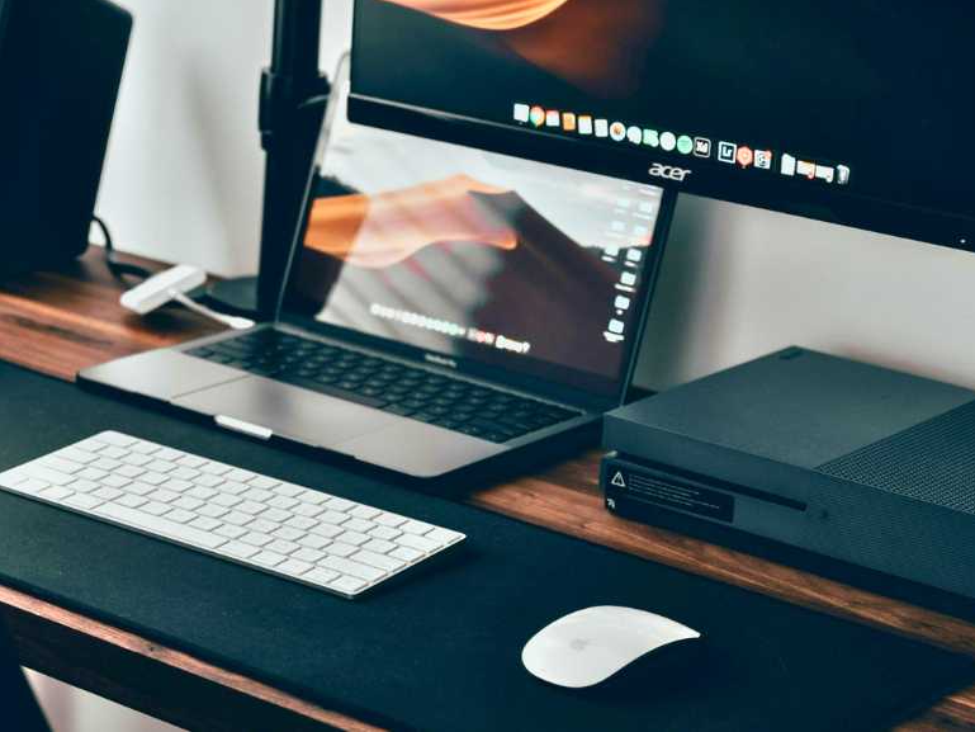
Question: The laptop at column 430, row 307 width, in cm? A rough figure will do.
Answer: 29

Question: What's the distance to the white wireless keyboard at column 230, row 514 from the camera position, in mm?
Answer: 1684

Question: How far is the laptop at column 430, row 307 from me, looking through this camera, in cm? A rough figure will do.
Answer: 195

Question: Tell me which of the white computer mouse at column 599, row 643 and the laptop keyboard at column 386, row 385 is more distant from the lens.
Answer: laptop keyboard

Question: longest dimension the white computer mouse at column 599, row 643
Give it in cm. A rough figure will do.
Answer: 10

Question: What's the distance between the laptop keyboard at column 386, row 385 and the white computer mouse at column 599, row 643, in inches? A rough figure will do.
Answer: 17

